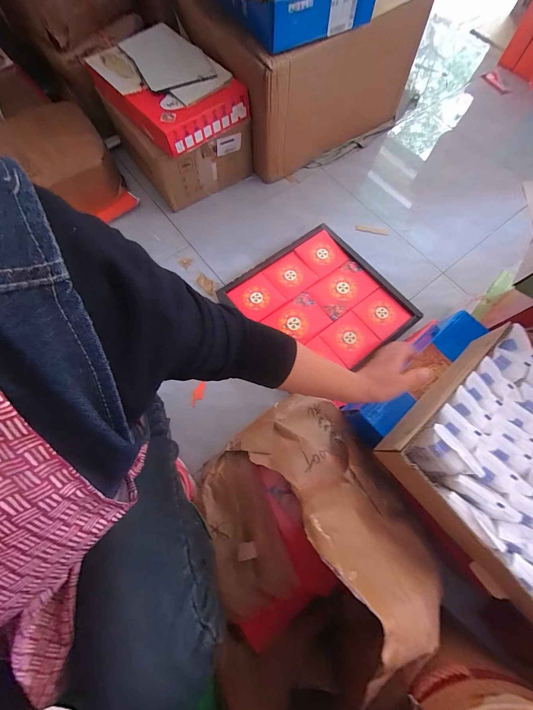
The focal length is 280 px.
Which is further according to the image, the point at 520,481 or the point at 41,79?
the point at 41,79

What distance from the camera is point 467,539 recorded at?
0.401 meters

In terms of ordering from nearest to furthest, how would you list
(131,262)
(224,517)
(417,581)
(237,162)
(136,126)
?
(131,262), (417,581), (224,517), (136,126), (237,162)

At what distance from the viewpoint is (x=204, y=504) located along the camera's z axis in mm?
597

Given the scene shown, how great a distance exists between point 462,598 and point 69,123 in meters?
1.817

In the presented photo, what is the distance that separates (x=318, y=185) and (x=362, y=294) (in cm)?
50.4

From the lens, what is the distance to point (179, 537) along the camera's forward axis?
369mm

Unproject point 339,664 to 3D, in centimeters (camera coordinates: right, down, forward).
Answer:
(11.7, 49.7, 48.2)

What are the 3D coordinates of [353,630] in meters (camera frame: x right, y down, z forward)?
(0.149, 0.467, 0.507)

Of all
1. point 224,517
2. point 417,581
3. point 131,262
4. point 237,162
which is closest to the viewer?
point 131,262

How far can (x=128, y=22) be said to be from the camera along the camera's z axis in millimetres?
848

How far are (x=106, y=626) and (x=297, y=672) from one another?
38.2 centimetres

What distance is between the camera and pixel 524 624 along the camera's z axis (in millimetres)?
584

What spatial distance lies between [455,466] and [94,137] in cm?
140.6

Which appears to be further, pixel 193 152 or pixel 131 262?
pixel 193 152

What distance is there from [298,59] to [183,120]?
0.419 metres

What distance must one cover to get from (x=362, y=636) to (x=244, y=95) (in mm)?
1289

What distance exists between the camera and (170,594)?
0.330 m

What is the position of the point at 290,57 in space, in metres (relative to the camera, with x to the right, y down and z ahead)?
(0.072, -0.885, 0.781)

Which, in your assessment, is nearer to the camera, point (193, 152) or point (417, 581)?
point (417, 581)

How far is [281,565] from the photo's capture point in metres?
0.549

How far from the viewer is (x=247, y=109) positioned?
80.4 cm

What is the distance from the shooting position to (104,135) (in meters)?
0.990
